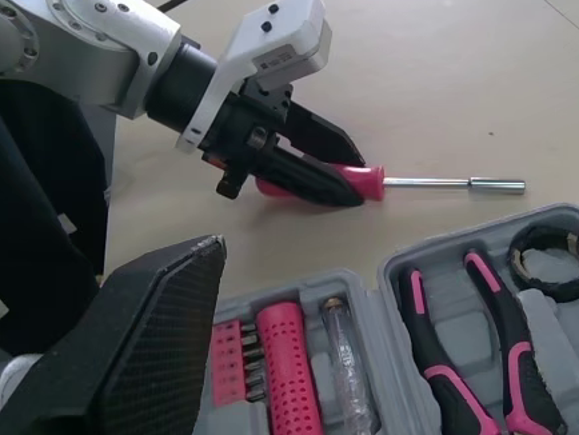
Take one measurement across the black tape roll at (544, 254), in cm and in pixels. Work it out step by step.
Actual size ≈ 4.4 cm
Edges: (536, 224), (556, 301)
Size in pixels = √((556 - 536)² + (301 - 224)²) = 80 px
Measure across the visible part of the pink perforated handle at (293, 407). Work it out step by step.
Actual size ≈ 2.1 cm
Edges: (271, 411), (316, 404)
Size in pixels = √((316 - 271)² + (411 - 404)²) = 46 px
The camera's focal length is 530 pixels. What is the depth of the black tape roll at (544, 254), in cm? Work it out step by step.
Depth = focal length × actual size / size in pixels = 530 × 4.4 / 80 = 29.1 cm
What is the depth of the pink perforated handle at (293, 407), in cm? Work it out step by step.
Depth = focal length × actual size / size in pixels = 530 × 2.1 / 46 = 24.2 cm
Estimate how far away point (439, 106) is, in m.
0.406
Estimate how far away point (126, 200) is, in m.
0.393
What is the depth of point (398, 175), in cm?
36.1
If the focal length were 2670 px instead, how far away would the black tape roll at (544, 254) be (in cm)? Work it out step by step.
Depth = focal length × actual size / size in pixels = 2670 × 4.4 / 80 = 146.9 cm
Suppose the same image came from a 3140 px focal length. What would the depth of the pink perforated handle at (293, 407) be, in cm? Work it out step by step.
Depth = focal length × actual size / size in pixels = 3140 × 2.1 / 46 = 143.3 cm
